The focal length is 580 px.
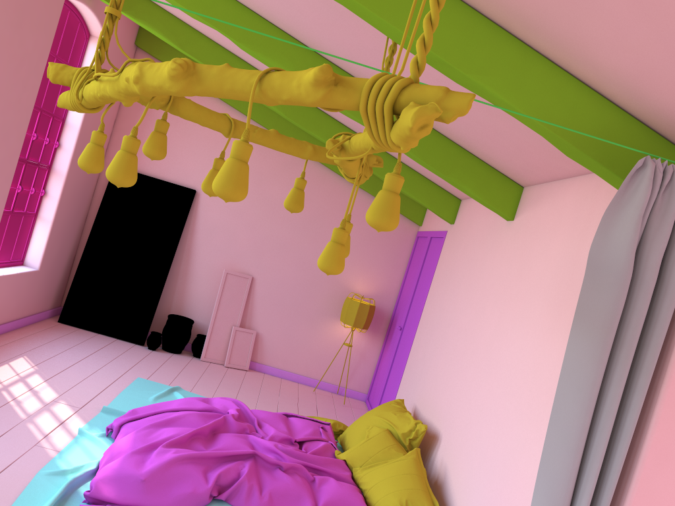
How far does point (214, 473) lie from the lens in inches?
152

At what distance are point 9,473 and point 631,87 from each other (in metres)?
4.21

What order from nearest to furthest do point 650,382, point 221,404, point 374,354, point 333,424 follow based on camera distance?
point 650,382, point 221,404, point 333,424, point 374,354

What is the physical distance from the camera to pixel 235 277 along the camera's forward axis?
26.7ft

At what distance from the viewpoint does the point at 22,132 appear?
225 inches

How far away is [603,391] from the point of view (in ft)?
8.14

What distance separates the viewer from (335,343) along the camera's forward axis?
8.38 m

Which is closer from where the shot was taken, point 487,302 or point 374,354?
point 487,302

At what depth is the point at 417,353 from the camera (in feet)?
21.0

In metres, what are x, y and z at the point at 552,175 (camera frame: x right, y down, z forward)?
(1.49, -0.58, 4.05)

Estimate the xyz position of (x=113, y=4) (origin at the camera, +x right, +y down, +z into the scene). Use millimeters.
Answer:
(-947, -1078, 2473)

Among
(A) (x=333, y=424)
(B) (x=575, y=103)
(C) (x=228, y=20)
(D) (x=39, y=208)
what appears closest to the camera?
(B) (x=575, y=103)

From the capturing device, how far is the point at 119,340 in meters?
7.73

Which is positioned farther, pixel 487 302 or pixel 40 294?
pixel 40 294

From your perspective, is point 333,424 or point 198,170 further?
point 198,170

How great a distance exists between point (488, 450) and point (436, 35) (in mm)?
2659

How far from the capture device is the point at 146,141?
2.49 metres

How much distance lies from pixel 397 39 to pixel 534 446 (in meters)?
2.31

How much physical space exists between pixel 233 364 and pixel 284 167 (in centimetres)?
283

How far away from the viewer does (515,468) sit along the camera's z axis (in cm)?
343

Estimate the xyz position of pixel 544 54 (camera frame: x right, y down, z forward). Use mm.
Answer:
(930, -925, 2630)

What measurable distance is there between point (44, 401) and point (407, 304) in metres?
4.35

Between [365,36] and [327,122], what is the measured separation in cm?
273
